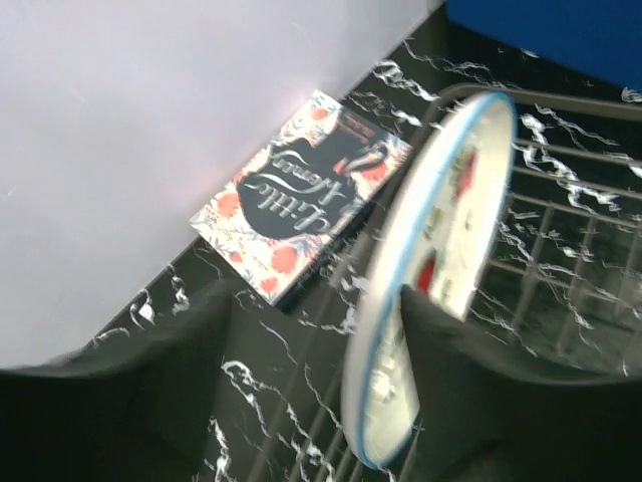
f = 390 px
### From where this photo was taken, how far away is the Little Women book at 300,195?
Approx. 381 mm.

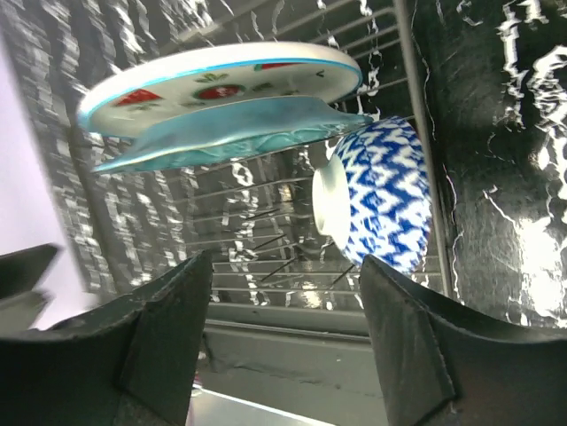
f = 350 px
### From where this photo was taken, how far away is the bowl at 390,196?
Approx. 208 mm.

